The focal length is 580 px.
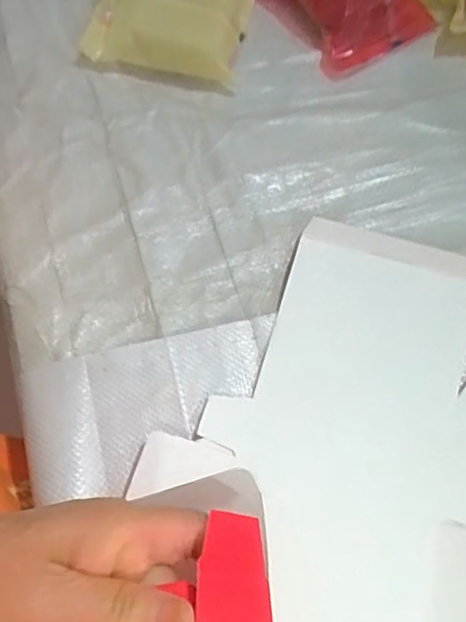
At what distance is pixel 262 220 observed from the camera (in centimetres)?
44.1

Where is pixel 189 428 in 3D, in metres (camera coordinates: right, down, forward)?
(-0.028, 0.077, 0.372)

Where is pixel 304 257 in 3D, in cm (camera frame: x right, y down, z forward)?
(5.0, -3.7, 41.7)

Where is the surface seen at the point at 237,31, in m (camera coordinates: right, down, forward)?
(0.003, -0.224, 0.487)

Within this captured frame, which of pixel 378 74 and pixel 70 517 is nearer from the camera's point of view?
pixel 70 517

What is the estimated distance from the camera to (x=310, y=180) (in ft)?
1.477

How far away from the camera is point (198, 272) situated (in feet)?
1.379

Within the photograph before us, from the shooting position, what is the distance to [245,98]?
19.03 inches

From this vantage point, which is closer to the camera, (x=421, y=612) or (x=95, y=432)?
(x=421, y=612)

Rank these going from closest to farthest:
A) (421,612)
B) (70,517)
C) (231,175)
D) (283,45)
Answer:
1. (70,517)
2. (421,612)
3. (231,175)
4. (283,45)

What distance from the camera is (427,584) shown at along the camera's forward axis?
327mm

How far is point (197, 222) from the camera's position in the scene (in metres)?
0.437

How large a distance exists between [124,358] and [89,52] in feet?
0.836

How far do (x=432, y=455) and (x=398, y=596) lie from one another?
8.7 centimetres

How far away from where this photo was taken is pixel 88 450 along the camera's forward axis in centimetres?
36.4

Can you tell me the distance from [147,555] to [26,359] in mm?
201

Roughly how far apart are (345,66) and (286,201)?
5.15 inches

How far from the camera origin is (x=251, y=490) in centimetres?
27.4

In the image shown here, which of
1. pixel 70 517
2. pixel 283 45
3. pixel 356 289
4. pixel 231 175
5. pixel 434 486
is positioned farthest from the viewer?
pixel 283 45

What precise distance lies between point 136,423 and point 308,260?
164 millimetres

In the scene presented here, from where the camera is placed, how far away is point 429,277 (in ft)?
1.356

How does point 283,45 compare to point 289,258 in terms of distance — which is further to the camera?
point 283,45

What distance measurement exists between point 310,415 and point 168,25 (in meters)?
0.325
